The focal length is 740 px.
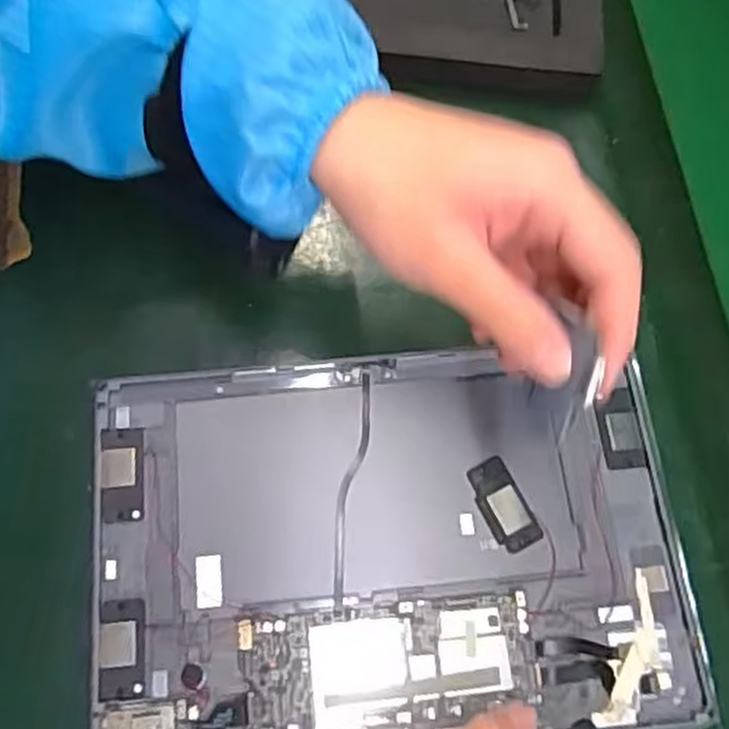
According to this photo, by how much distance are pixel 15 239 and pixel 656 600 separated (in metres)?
0.360

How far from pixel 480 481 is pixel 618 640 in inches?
3.38

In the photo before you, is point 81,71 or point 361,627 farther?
point 361,627

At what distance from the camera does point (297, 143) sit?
0.239 m

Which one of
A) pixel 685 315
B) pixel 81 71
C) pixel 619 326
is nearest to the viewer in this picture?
pixel 619 326

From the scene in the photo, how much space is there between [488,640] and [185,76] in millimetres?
261

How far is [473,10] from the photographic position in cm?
42.7

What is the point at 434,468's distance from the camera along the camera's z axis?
14.02 inches

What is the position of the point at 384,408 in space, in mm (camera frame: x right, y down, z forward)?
(8, 17, 358)

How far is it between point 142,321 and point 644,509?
0.852ft

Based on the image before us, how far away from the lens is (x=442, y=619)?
0.340 m

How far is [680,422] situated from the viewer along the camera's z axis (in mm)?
391

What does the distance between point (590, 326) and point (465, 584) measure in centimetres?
15.0

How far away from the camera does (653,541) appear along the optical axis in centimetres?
35.6

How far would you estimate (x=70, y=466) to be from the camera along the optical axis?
36.0cm

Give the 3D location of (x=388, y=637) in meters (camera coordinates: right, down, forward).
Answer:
(0.008, 0.112, 0.337)

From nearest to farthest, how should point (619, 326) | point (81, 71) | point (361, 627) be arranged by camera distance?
point (619, 326) → point (81, 71) → point (361, 627)

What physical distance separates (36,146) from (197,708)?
0.803ft

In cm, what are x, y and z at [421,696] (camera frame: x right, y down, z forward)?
(2.2, 13.4, 33.2)

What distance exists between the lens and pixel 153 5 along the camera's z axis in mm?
249

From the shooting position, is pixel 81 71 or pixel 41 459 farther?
pixel 41 459

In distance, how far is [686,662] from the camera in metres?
0.345
